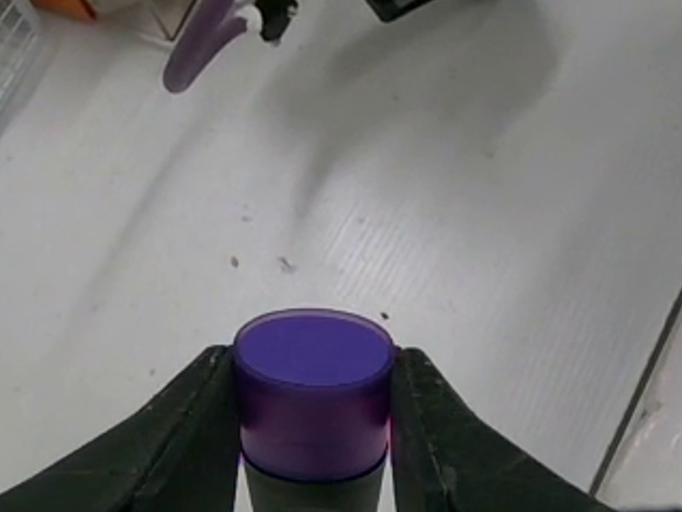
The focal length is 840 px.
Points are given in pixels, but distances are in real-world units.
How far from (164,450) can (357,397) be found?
0.040 m

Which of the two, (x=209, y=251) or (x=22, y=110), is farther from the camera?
(x=22, y=110)

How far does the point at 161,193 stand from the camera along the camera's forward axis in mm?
461

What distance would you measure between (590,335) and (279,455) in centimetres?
29.9

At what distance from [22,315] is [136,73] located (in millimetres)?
152

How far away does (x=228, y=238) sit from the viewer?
1.468 feet

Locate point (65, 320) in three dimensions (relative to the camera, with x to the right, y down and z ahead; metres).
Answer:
(-0.146, 0.034, 0.445)

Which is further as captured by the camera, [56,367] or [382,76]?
[382,76]

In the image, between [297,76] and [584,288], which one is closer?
[584,288]

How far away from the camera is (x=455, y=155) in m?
0.445

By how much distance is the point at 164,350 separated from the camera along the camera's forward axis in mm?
432

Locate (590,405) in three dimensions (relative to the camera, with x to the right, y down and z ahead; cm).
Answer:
(11.8, 7.1, 39.5)

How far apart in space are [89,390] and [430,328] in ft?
0.583

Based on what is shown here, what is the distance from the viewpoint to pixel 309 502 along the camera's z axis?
14.3 cm

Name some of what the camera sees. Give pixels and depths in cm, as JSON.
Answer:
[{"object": "purple-capped marker", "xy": [314, 498], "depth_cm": 14.2}]

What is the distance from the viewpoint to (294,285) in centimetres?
43.4

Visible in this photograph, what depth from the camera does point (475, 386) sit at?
1.329 ft

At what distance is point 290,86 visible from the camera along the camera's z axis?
47.1 cm
